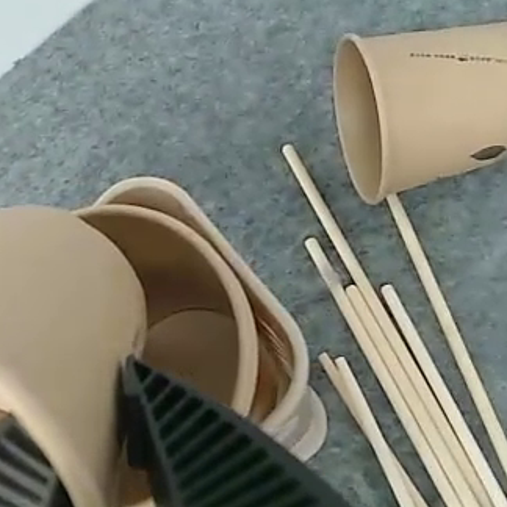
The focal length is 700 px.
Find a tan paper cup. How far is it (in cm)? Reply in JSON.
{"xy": [434, 105], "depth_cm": 27.6}
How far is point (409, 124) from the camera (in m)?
0.275
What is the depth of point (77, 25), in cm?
41.1
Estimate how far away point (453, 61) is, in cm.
27.9
